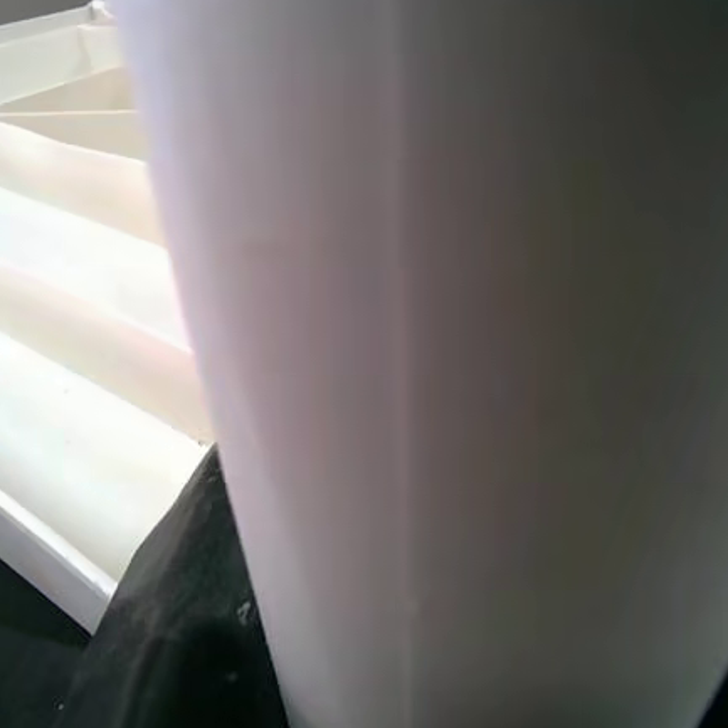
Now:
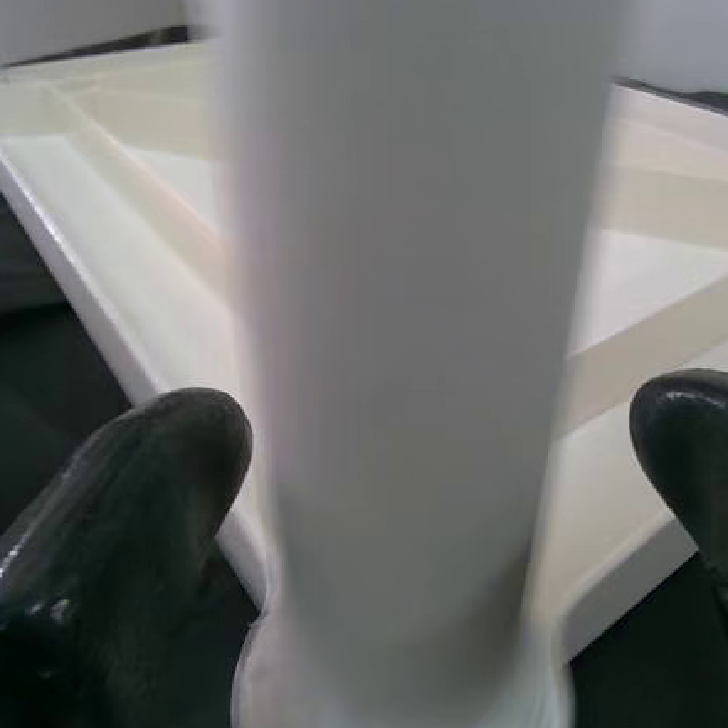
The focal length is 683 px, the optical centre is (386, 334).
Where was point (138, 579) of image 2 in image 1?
on the gripper
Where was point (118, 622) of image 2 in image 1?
on the gripper
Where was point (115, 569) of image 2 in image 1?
on the gripper
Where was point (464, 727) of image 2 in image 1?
out of view
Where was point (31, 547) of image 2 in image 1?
on the gripper
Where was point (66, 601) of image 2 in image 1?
on the gripper
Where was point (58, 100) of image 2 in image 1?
out of view
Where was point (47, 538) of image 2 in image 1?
on the gripper
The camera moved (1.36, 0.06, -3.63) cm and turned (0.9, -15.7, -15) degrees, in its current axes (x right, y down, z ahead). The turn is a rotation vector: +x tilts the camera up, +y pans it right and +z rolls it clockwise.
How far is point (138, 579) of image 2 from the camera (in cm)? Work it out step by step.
Match in image 1: it moves with the camera, so can't triangulate
Depth by eye ≈ 6.7 cm
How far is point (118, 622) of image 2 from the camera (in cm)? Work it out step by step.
Match in image 1: it moves with the camera, so can't triangulate
Depth by eye ≈ 6.3 cm
